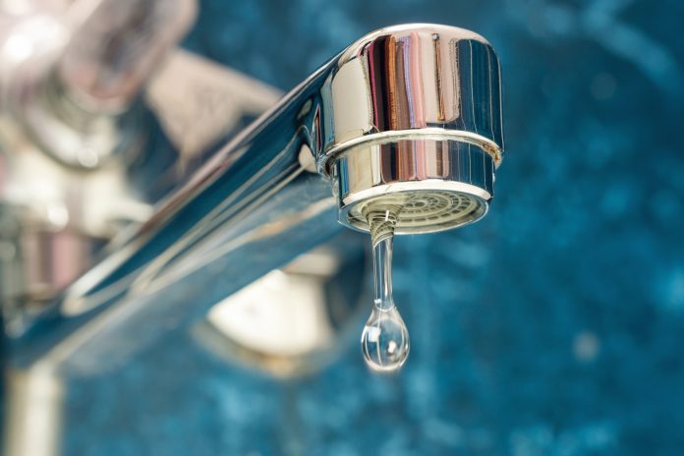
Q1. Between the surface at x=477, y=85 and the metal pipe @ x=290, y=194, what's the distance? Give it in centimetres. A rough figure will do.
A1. Approx. 4 cm

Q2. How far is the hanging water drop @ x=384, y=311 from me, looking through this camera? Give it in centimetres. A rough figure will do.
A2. Approx. 23 cm

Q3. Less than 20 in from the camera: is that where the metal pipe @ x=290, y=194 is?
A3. Yes

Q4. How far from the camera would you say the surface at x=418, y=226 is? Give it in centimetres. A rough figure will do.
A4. Approx. 23 cm

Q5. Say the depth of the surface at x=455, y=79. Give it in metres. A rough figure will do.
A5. Approx. 0.21 m

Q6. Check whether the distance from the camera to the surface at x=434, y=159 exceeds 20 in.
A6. No

